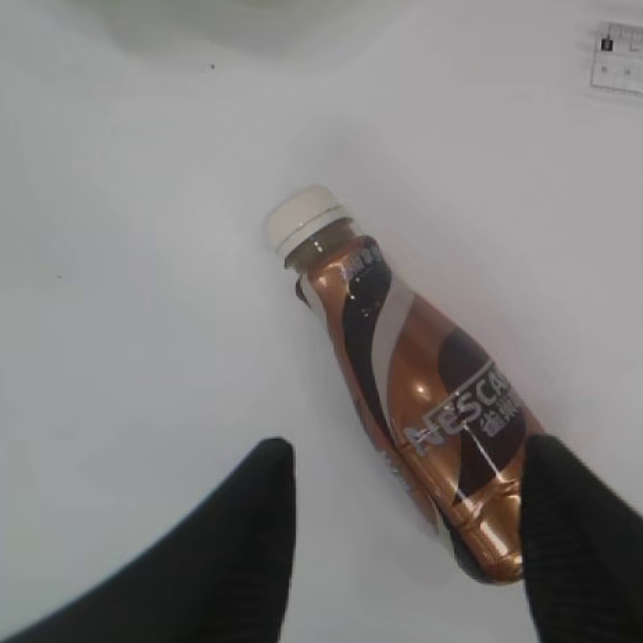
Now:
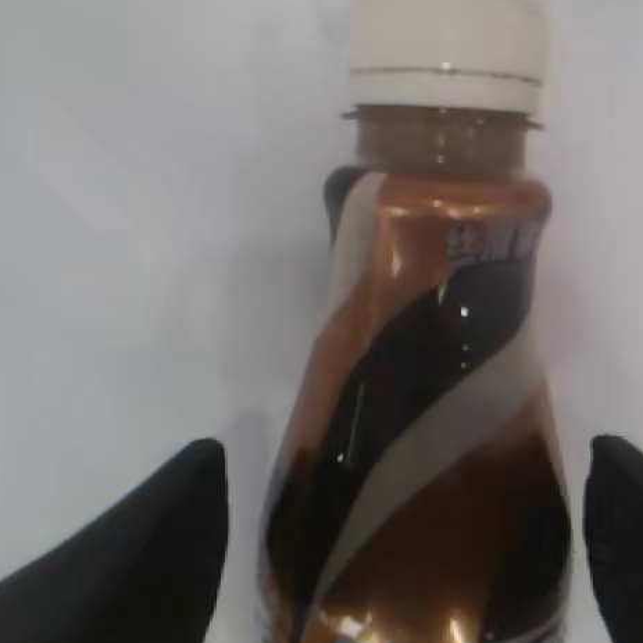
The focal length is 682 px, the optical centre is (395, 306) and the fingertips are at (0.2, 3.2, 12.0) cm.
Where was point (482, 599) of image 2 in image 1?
[438, 377]
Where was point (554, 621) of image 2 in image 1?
[484, 369]
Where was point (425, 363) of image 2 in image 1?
[364, 317]
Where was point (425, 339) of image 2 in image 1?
[358, 310]
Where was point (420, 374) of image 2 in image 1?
[365, 321]
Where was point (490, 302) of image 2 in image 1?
[372, 283]
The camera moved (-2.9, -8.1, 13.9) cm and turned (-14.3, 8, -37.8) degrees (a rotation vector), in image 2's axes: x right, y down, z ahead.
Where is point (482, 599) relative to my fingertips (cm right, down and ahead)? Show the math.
In image 1: (438, 377)
Lens distortion: small
Corrected for the turn = (438, 377) rotated by (14.3, -8, 37.8) degrees = (351, 199)
Disparity in y = 199 - 599 = -400 px
Pixels from centre = 199 - 306 = -107 px
Depth = (focal length * move down - pixels from centre * move ahead) / disparity = (682 * (-8.1) - (-107) * 13.9) / (-400) = (-5524.2 - (-1487.3)) / (-400) = -4036.9 / (-400) = 10.1 cm
Right of the camera = (x - centre x) * depth / focal length = (482 - 395) * 10.1 / 682 = 1.3 cm
Down from the camera = (y - centre y) * depth / focal length = (599 - 306) * 10.1 / 682 = 4.3 cm
From the fingertips = (right, down, depth) - fingertips = (1.3, 4.3, 10.1) - (0.2, 3.2, 12.0) = (1.1, 1.1, -1.9) cm
Between the fingers? yes
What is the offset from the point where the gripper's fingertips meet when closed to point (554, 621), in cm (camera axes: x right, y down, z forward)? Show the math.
In image 1: (484, 369)
Lens distortion: small
Corrected for the turn = (484, 369) rotated by (14.3, -8, 37.8) degrees = (392, 221)
Disparity in y = 221 - 621 = -400 px
Pixels from centre = 221 - 306 = -85 px
Depth = (focal length * move down - pixels from centre * move ahead) / disparity = (682 * (-8.1) - (-85) * 13.9) / (-400) = (-5524.2 - (-1181.5)) / (-400) = -4342.7 / (-400) = 10.9 cm
Right of the camera = (x - centre x) * depth / focal length = (554 - 395) * 10.9 / 682 = 2.5 cm
Down from the camera = (y - centre y) * depth / focal length = (621 - 306) * 10.9 / 682 = 5.0 cm
From the fingertips = (right, down, depth) - fingertips = (2.5, 5.0, 10.9) - (0.2, 3.2, 12.0) = (2.3, 1.8, -1.1) cm
Between the fingers? maybe
